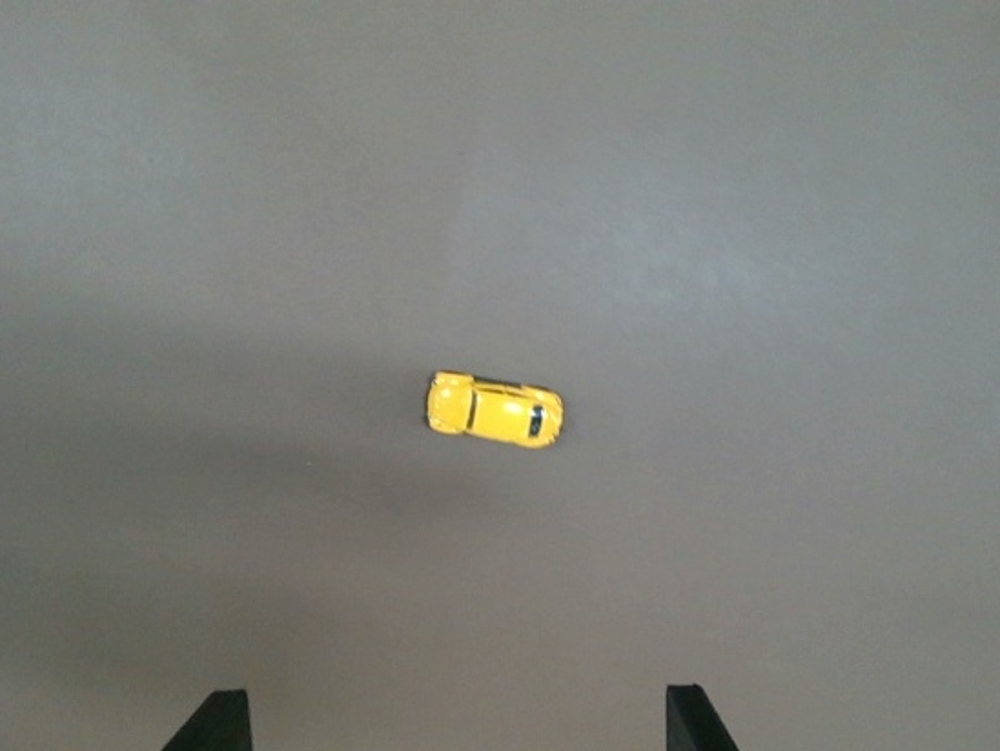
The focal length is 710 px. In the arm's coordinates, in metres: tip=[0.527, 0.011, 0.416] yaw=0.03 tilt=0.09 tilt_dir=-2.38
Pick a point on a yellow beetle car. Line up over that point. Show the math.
Yellow beetle car: at (516, 414)
Spot straight below the gripper: (521, 431)
Error right in the image ≈ -0.004 m
Error up in the image ≈ 0.013 m
Image right, in the arm's axes = (cos(yaw), sin(yaw)) = (cos(0.03), sin(0.03)) = (1.000, 0.030)
Image up, in the arm's axes = (-sin(yaw), cos(yaw)) = (-0.030, 1.000)
Move = error right · image right + error up · image up = -0.004 · (1.000, 0.030) + 0.013 · (-0.030, 1.000) = (-0.004, 0.013) m
Target = tip + move = (0.527, 0.011) + (-0.004, 0.013) = (0.523, 0.024) m
Length of the move = √((-0.004)² + 0.013²) = 0.014 m
Lined up already (within 0.02 m)? 0.014 < 0.02, so yes
